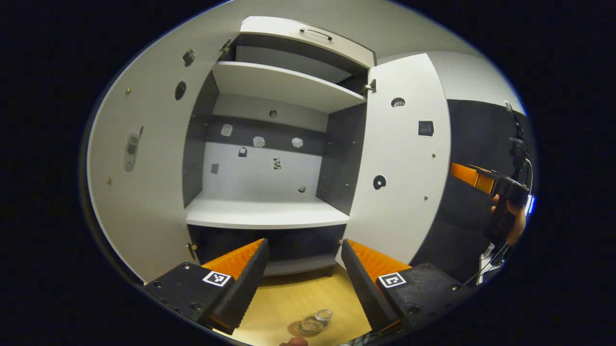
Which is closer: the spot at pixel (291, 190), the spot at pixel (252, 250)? The spot at pixel (252, 250)
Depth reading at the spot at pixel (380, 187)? 336 mm
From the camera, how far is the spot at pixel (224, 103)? 454 mm
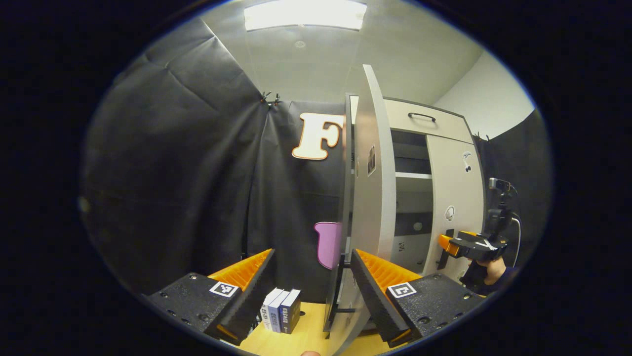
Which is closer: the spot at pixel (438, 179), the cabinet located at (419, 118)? The spot at pixel (438, 179)
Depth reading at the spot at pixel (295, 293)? 468 mm
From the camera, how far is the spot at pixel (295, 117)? 719 mm
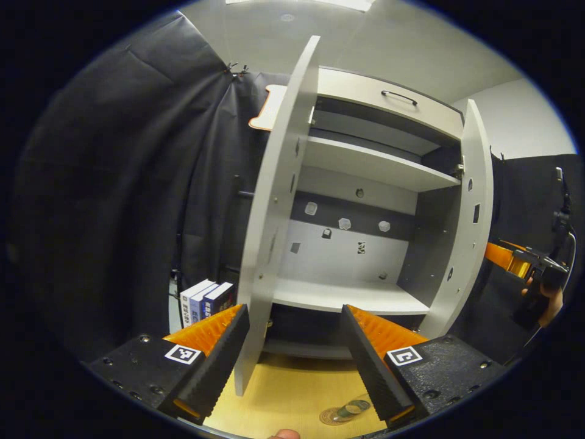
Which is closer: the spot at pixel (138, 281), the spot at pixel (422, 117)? The spot at pixel (422, 117)
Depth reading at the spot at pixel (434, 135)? 430 mm
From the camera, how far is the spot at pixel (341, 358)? 384 mm
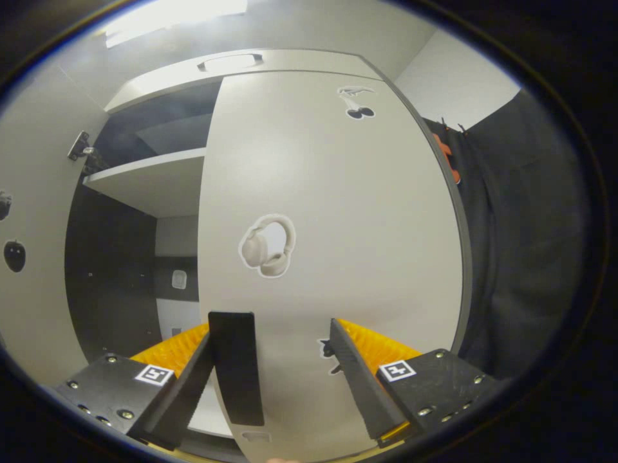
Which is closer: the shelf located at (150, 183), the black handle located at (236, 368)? The black handle
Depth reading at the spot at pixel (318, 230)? 165 mm
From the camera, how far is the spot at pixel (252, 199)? 163 mm
